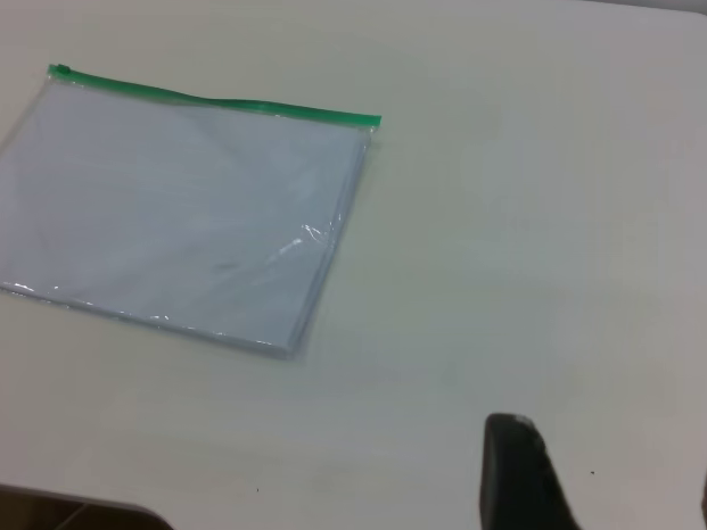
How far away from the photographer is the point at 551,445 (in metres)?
0.473

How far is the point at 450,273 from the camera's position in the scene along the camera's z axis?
0.542m

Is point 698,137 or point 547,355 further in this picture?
point 698,137

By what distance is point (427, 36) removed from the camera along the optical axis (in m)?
0.676

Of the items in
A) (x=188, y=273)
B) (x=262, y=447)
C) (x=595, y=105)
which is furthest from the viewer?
(x=595, y=105)

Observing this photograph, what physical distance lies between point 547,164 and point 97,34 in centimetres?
44.6

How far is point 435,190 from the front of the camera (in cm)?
58.2

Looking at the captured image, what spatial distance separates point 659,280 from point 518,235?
0.110 metres

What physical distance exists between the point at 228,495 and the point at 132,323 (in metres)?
0.151

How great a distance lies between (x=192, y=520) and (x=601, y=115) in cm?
47.4

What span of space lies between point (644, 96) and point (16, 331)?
0.565 metres

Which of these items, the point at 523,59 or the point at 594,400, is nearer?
the point at 594,400

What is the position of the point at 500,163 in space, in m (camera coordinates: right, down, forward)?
(0.126, -0.087, 0.597)

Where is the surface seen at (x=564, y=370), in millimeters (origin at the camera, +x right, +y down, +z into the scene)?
(151, 76, 501)

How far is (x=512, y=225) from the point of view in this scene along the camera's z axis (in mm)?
564

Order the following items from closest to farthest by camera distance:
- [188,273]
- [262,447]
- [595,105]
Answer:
[262,447]
[188,273]
[595,105]

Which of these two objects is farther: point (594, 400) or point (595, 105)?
point (595, 105)

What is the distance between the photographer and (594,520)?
44.9 centimetres

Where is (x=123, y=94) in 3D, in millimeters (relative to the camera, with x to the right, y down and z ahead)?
(-211, -156, 641)

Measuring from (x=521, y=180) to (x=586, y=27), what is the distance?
204 millimetres

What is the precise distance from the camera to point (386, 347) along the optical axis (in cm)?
51.0

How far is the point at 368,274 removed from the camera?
54.2 centimetres

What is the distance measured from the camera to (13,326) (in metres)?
0.521
